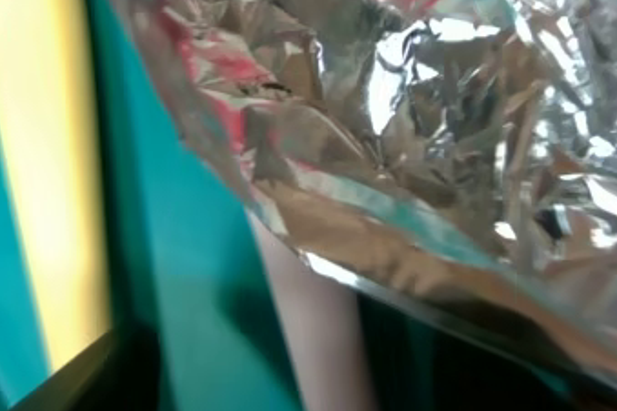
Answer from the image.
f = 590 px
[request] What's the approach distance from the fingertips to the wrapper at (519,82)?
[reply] Ignoring sideways offset, the wrapper at (519,82) is ahead of the fingertips along the tool axis by 0.009 m.
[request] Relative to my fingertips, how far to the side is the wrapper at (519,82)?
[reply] Lining my fingers up with the wrapper at (519,82) takes a sideways move of 0.033 m right.
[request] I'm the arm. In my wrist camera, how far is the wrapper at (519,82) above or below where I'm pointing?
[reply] In the eye-in-hand camera, the up/down gap between the gripper's aim and the wrapper at (519,82) is 0.042 m up.
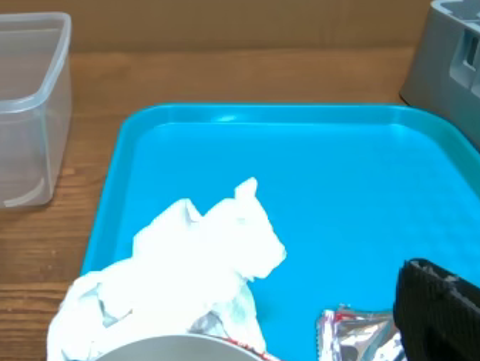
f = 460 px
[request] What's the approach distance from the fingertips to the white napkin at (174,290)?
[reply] Ignoring sideways offset, the white napkin is ahead of the fingertips along the tool axis by 0.104 m.
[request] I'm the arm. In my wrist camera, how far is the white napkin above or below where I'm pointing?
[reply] In the eye-in-hand camera, the up/down gap between the gripper's aim and the white napkin is 0.116 m down.
